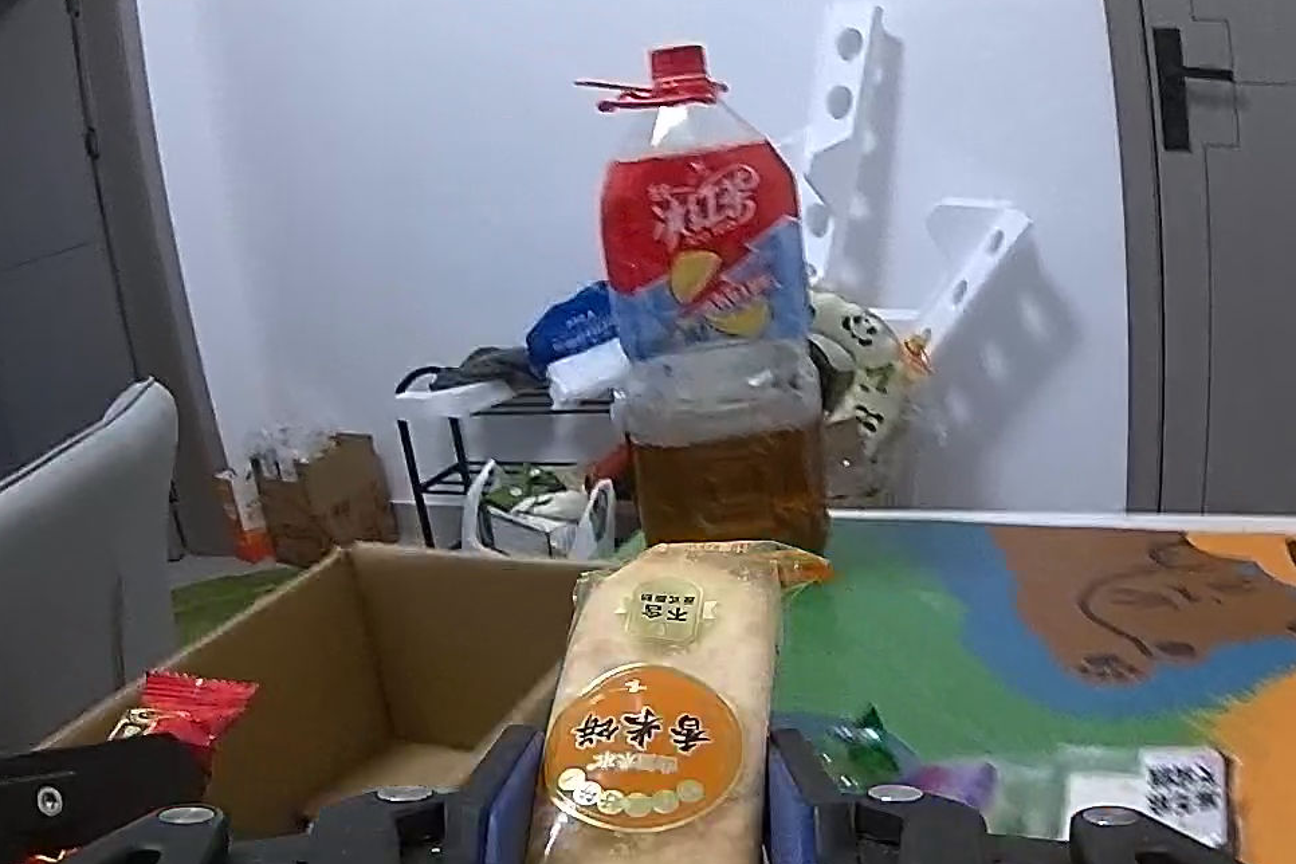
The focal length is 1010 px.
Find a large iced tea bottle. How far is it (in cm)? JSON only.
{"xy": [705, 258], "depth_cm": 49.2}
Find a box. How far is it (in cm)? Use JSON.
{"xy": [392, 664], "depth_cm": 42.5}
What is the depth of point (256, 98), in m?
2.38
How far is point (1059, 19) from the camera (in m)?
1.57
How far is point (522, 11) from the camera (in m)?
2.00
